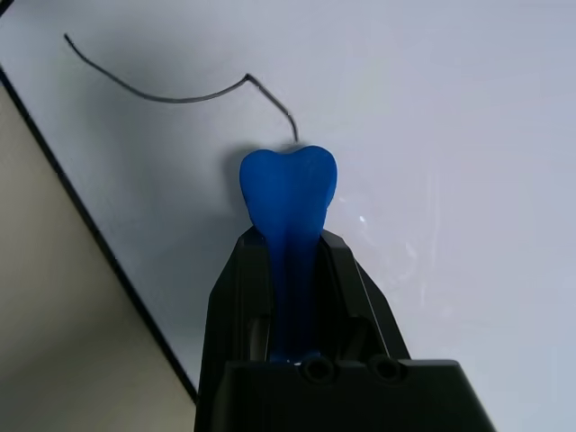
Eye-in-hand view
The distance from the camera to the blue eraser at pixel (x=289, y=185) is 13 cm.
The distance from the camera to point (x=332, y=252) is 11 cm.
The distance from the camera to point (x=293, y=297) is 12 cm.
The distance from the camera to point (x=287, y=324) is 12 cm.
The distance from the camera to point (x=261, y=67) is 15 cm.
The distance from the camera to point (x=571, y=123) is 15 cm.
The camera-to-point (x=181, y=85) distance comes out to 16 cm.
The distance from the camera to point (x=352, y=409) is 6 cm.
